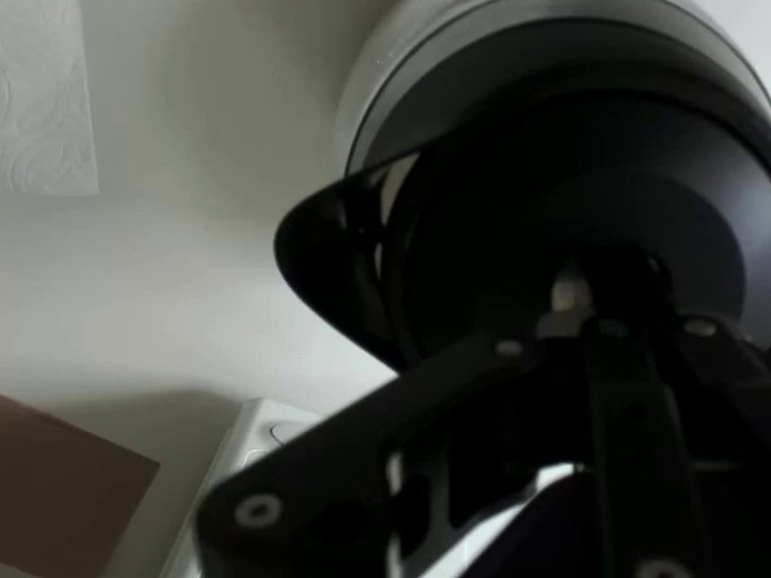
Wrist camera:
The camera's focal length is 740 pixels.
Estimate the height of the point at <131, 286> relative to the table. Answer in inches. 0.0 inches
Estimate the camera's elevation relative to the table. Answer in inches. 14.9 inches
